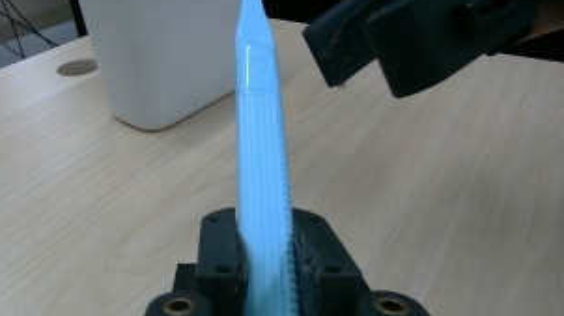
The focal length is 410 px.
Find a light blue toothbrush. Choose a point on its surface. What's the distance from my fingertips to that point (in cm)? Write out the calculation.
Where the fingertips would meet: at (262, 240), depth: about 11.4 cm
Light blue toothbrush: at (262, 221), depth: about 8.1 cm
Ahead = object depth - fingertip depth = 8.1 - 11.4 = -3.3 cm
Right of the fingertips: about -0.3 cm
Down from the fingertips: about -0.6 cm
Straight-line distance = sqrt(ahead^2 + right^2 + down^2) = sqrt((-3.3)^2 + (-0.3)^2 + (-0.6)^2) = 3.4 cm
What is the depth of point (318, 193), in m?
0.264
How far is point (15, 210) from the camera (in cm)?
26.4
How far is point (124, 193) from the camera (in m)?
0.272
